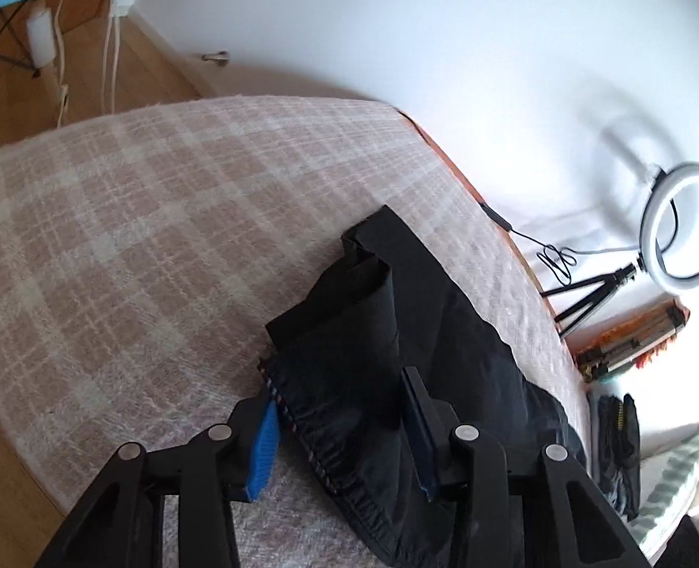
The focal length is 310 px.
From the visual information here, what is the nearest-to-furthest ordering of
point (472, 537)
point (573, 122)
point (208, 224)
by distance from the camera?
1. point (472, 537)
2. point (208, 224)
3. point (573, 122)

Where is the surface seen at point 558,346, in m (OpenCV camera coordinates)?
(0.356, 0.104, 0.438)

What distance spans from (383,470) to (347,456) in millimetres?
17

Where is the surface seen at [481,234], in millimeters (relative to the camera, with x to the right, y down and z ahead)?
(174, -66, 383)

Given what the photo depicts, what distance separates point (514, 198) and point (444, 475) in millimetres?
564

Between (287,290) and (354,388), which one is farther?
(287,290)

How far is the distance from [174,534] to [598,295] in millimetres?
621

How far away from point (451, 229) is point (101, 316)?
308 millimetres

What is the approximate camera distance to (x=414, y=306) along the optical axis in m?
0.20

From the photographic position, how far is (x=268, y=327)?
0.12m

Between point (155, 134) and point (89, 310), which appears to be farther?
point (155, 134)

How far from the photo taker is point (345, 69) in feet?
1.69

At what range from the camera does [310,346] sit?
0.10m

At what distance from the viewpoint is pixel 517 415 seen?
0.21 meters

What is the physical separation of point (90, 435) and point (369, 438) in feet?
0.32

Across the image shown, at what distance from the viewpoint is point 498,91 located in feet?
1.38

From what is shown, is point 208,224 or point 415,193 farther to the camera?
point 415,193

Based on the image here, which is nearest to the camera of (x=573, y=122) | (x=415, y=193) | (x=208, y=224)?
(x=208, y=224)

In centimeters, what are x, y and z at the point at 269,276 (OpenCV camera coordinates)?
(-3.6, -0.3, 14.0)

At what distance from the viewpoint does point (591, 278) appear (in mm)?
438

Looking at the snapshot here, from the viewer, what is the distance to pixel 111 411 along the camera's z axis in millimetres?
72

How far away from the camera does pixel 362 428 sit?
0.10 m

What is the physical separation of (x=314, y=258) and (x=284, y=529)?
0.425 feet
